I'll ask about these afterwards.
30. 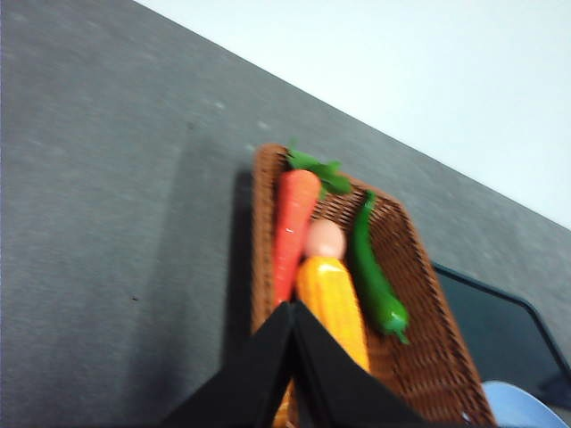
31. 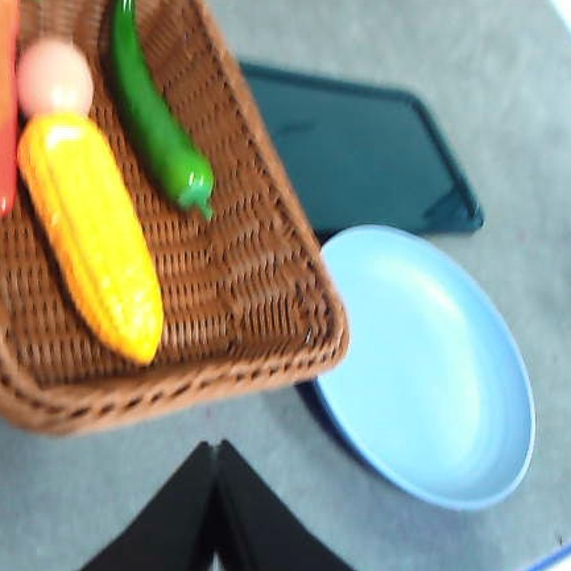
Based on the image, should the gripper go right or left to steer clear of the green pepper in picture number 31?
Right.
